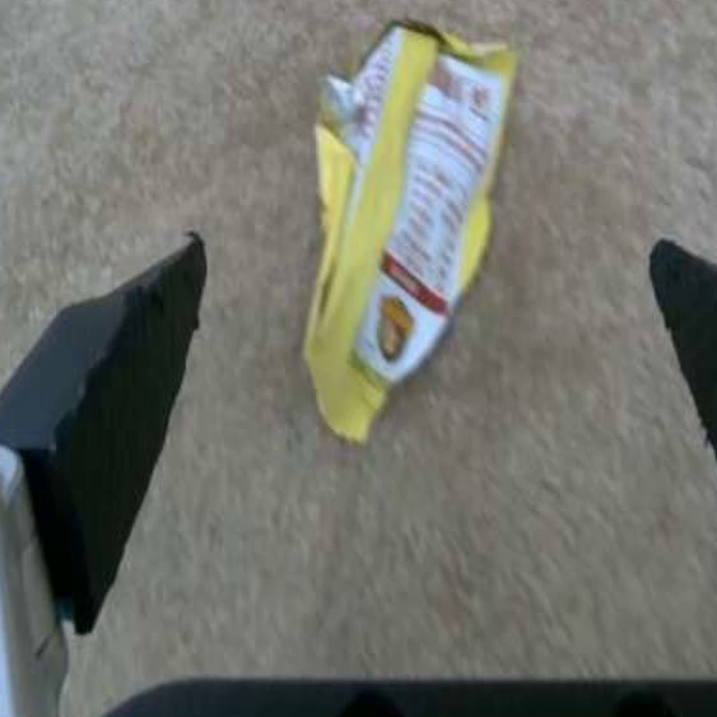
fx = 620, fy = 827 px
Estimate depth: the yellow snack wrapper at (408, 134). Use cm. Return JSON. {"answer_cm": 19.5}
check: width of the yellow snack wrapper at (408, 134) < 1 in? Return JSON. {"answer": false}
